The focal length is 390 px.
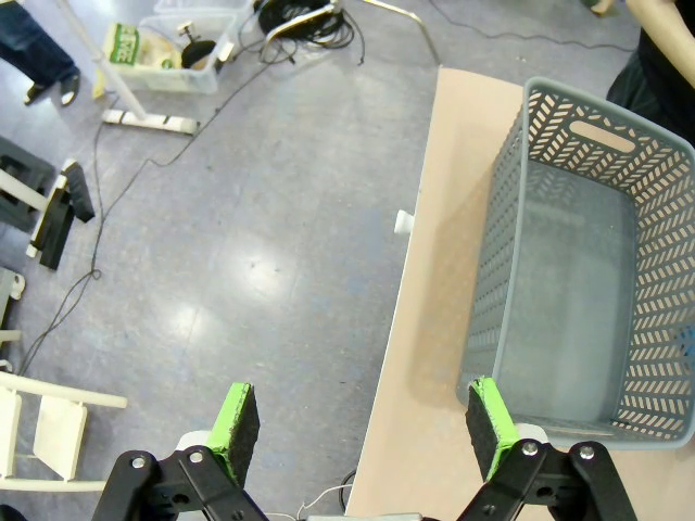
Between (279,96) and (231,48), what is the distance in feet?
1.056

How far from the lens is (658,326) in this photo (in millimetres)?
316

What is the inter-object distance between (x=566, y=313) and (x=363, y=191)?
1.029 meters

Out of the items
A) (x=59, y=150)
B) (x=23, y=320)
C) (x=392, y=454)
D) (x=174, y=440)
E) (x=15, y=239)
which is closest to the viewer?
(x=392, y=454)

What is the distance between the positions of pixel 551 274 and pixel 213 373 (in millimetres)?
1108

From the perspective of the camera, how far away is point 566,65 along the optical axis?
150.8cm

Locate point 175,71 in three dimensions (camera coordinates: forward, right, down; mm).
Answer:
(1347, -703, -764)

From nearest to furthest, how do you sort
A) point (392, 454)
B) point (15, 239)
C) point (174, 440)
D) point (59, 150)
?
point (392, 454), point (174, 440), point (15, 239), point (59, 150)

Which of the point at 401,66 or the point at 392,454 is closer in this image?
the point at 392,454

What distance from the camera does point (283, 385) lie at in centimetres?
118.4

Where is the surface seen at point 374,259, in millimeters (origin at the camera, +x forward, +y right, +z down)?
(1276, 76, -4)

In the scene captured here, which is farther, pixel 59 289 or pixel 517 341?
pixel 59 289

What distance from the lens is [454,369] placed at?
0.366 meters

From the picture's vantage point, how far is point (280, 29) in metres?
1.415

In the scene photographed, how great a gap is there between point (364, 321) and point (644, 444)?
1021 millimetres

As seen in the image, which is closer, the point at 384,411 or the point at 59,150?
the point at 384,411

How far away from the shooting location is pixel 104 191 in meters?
1.387

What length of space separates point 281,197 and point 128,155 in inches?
28.46

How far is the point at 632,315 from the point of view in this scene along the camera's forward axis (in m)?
0.366

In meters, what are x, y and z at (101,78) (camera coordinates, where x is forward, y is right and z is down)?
(1.473, -1.189, -0.872)

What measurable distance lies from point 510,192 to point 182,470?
30.3 centimetres

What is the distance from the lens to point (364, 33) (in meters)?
1.538

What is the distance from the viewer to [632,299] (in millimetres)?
372
